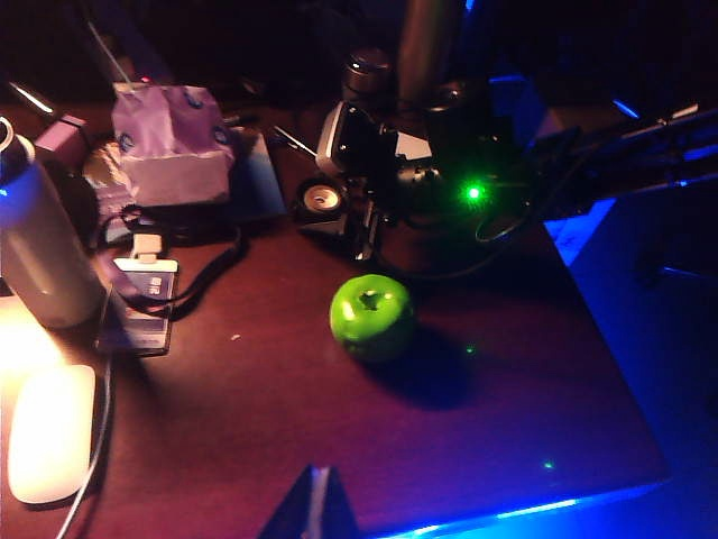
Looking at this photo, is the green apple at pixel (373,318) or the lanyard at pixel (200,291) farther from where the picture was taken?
lanyard
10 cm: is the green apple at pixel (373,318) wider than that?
Nope
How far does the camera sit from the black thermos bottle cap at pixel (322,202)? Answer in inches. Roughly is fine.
22
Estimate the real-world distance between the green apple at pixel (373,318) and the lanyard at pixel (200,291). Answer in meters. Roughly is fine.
0.19
